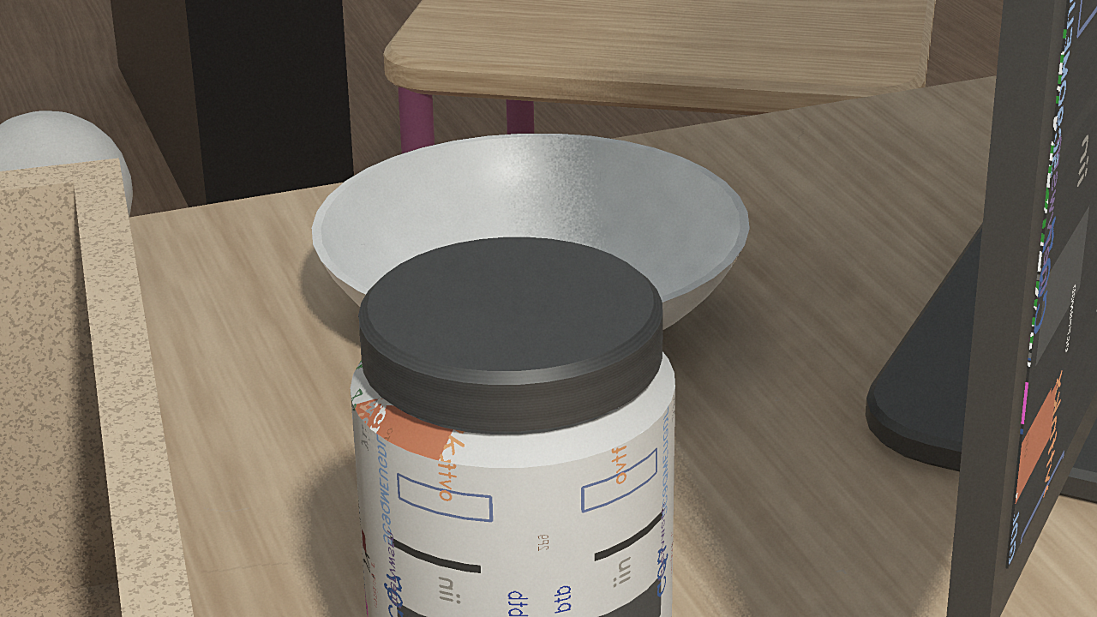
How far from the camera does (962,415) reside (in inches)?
23.70

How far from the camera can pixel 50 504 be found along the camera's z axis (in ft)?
1.743

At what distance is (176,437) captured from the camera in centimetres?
61.7

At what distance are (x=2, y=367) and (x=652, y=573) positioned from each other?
175 millimetres

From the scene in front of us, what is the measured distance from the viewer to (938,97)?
2.765 ft

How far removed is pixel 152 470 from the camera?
0.378 m

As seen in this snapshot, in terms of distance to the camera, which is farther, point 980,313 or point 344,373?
point 344,373

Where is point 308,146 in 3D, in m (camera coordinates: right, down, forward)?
(-0.276, -0.186, 2.357)

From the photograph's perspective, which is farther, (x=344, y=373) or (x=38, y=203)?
(x=344, y=373)

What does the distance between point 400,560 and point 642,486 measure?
2.15 inches

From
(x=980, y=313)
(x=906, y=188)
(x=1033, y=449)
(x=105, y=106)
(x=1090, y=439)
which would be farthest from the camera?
(x=105, y=106)

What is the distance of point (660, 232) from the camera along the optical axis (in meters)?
0.702

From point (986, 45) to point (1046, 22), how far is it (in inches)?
105.65

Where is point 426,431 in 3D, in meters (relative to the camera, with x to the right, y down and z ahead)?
(-0.025, 0.025, 0.425)

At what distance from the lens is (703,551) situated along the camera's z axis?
1.839ft

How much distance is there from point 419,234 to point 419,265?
25.2 centimetres

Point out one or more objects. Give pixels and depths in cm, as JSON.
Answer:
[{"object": "jar", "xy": [514, 435], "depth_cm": 42.0}]

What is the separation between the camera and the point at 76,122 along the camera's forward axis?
2.283ft
